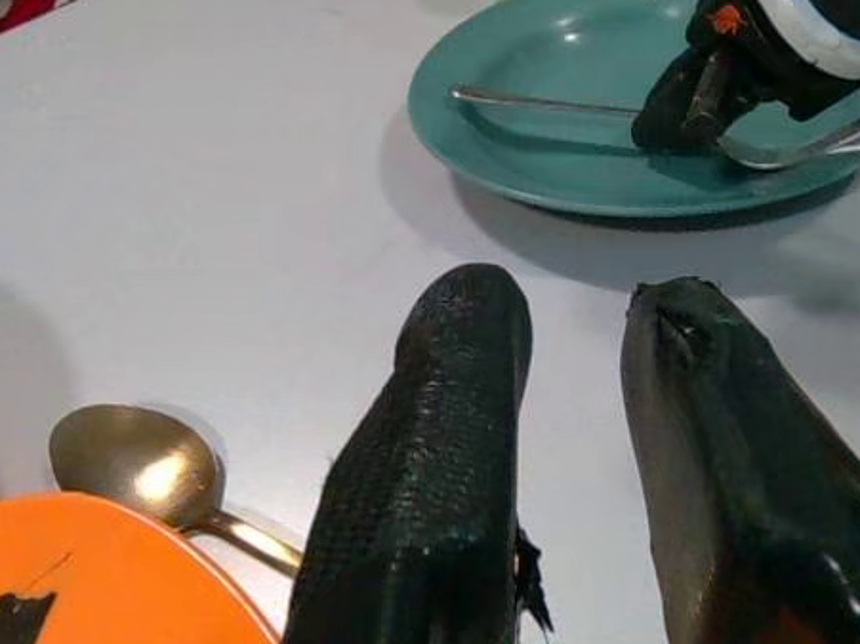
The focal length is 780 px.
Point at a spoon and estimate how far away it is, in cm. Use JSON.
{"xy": [128, 454], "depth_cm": 24.1}
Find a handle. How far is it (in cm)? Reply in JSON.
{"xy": [222, 524], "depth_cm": 22.8}
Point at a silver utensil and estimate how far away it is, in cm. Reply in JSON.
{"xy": [849, 140], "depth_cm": 30.7}
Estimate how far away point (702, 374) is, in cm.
7.2
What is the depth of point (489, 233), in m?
0.316
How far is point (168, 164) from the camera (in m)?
0.400
